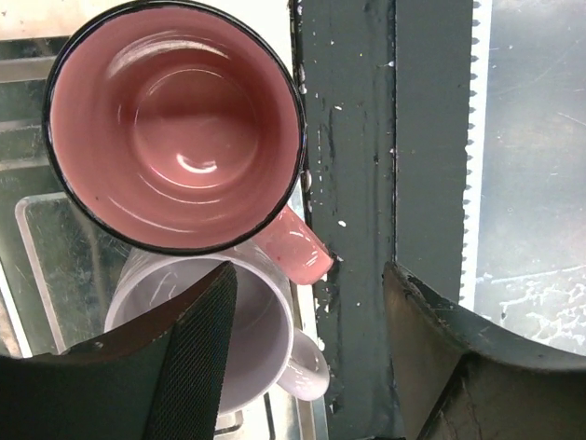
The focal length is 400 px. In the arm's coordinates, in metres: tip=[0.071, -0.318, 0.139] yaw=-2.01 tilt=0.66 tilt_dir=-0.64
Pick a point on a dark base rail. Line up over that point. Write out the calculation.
Dark base rail: pixel (364, 183)
Where the gripper would land: (303, 258)
Offset right in the picture: about 0.059 m
Offset up in the picture: about 0.014 m
Picture right, in the arm's axes = (cos(yaw), sin(yaw)) = (cos(-2.01), sin(-2.01)) = (-0.425, -0.905)
Picture up, in the arm's axes = (-sin(yaw), cos(yaw)) = (0.905, -0.425)
Move = offset right * picture right + offset up * picture up = 0.059 * (-0.425, -0.905) + 0.014 * (0.905, -0.425) = (-0.012, -0.059) m
Target = tip + move = (0.071, -0.318) + (-0.012, -0.059) = (0.059, -0.377) m
Distance to move = sqrt((-0.012)^2 + (-0.059)^2) = 0.060 m
Already lined up (within 0.02 m)? 0.060 >= 0.02, so no
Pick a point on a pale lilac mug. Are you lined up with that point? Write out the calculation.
Pale lilac mug: pixel (257, 318)
Where the gripper would land: (303, 258)
Offset right in the picture: about -0.017 m
Offset up in the picture: about -0.071 m
Picture right, in the arm's axes = (cos(yaw), sin(yaw)) = (cos(-2.01), sin(-2.01)) = (-0.425, -0.905)
Picture up, in the arm's axes = (-sin(yaw), cos(yaw)) = (0.905, -0.425)
Move = offset right * picture right + offset up * picture up = -0.017 * (-0.425, -0.905) + (-0.071) * (0.905, -0.425) = (-0.057, 0.046) m
Target = tip + move = (0.071, -0.318) + (-0.057, 0.046) = (0.014, -0.272) m
Distance to move = sqrt((-0.057)^2 + 0.046^2) = 0.073 m
Lined up (within 0.02 m)? 0.073 >= 0.02, so no
